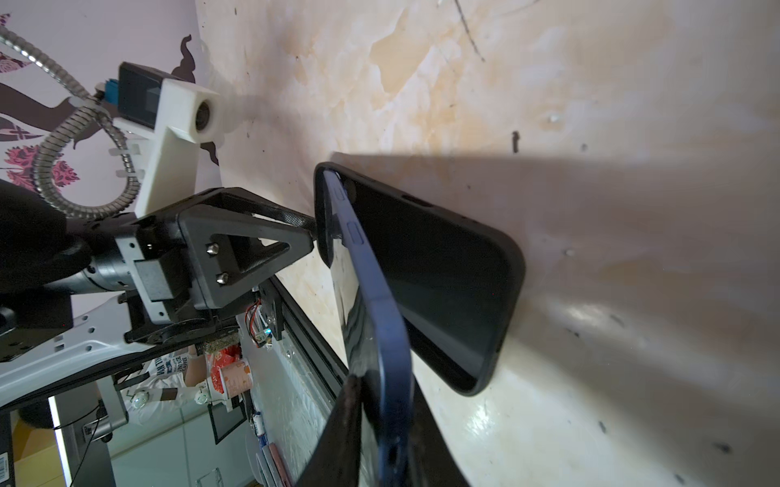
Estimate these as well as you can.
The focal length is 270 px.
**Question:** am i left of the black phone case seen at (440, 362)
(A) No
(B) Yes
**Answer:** B

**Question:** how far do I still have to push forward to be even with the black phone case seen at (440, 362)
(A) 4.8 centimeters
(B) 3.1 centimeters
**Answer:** B

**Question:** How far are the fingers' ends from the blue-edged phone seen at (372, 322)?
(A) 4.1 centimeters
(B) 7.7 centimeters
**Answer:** A

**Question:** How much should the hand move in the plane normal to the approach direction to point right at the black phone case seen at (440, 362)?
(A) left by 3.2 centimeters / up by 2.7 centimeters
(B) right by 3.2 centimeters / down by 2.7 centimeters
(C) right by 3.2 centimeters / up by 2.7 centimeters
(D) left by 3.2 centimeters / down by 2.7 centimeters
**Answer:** B

